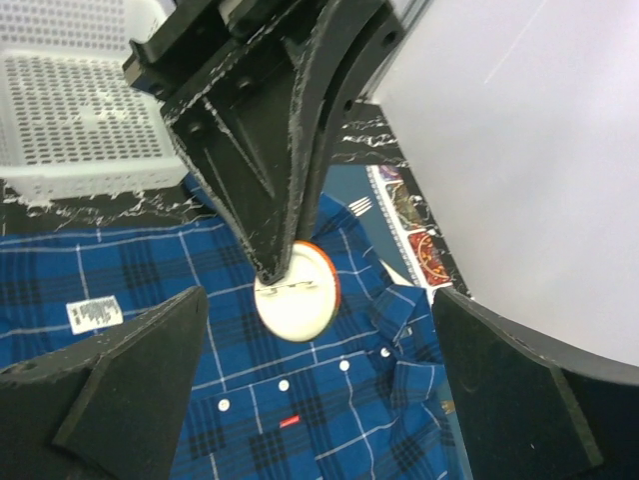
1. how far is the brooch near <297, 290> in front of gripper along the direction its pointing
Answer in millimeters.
11 mm in the pointing direction.
